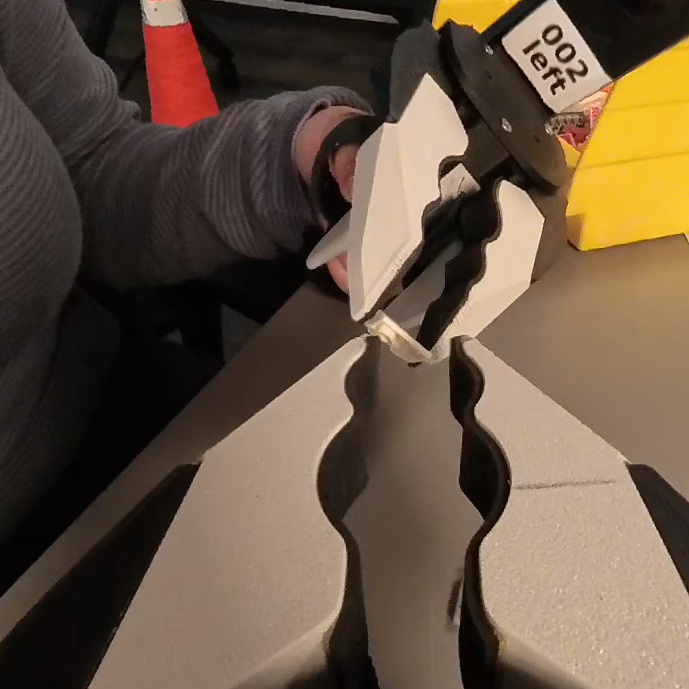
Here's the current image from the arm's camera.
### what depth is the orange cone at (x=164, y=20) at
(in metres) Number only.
1.827

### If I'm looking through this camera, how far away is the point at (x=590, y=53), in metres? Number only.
0.241

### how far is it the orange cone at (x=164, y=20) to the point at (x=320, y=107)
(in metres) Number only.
1.750

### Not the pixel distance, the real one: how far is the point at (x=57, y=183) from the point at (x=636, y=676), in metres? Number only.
0.316

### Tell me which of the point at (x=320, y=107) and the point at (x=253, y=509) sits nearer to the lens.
point at (x=253, y=509)

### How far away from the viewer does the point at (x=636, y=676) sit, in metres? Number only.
0.060

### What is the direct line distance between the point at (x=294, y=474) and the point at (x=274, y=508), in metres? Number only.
0.008

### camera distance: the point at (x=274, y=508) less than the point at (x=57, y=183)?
yes

